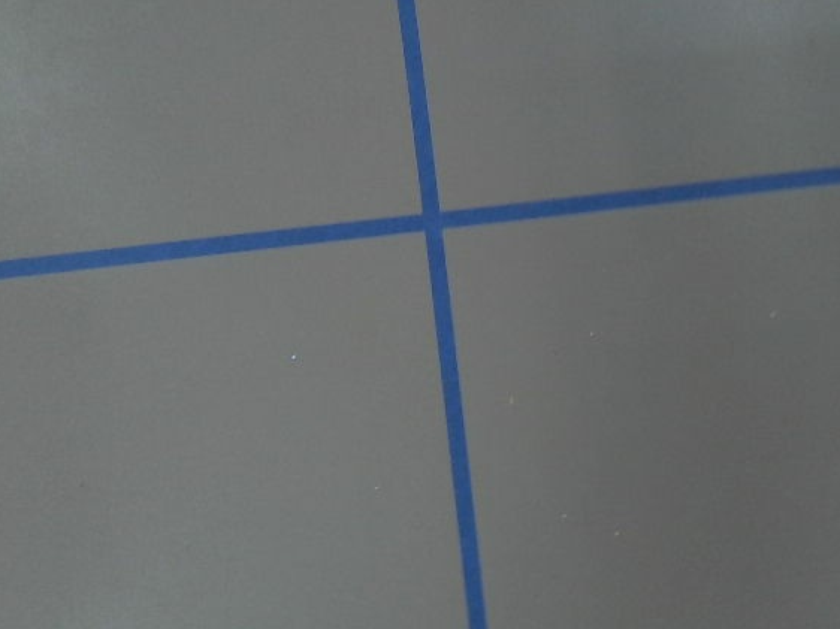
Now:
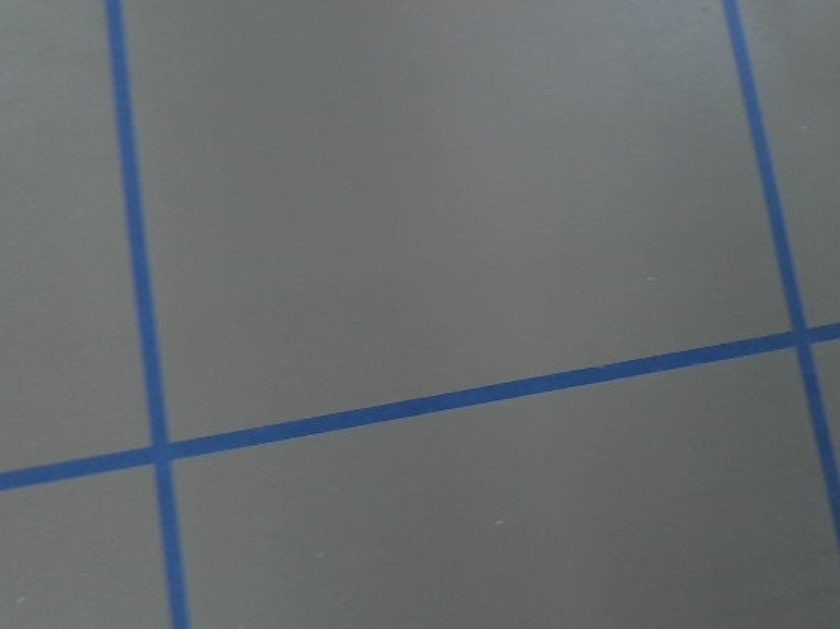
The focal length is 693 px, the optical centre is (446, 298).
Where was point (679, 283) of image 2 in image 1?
out of view
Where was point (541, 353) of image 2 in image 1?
[822, 144]
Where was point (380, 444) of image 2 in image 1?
[653, 227]
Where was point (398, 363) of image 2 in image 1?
[674, 145]
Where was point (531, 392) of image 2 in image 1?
[809, 184]
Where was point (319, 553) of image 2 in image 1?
[588, 332]
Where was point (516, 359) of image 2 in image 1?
[795, 149]
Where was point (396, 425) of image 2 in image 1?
[670, 208]
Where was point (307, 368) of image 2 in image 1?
[581, 144]
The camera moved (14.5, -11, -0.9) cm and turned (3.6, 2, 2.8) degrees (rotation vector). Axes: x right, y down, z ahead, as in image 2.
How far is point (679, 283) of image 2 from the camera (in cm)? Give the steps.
Same point in image 1: out of view, so can't triangulate
Estimated depth ≈ 44.4 cm
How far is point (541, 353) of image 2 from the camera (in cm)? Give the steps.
Same point in image 1: (822, 144)
Lens distortion: small
Without the rotation = (822, 144) rotated by (-3.6, -2, -2.8) degrees = (780, 174)
Shift in x = 780 - 541 = 239 px
Pixels from centre = 780 - 446 = 334 px
Depth = (focal length * move right - pixels from centre * move ahead) / shift = (693 * 14.5 - 334 * (-0.9)) / 239 = (10048.5 - (-300.6)) / 239 = 10349.1 / 239 = 43.3 cm
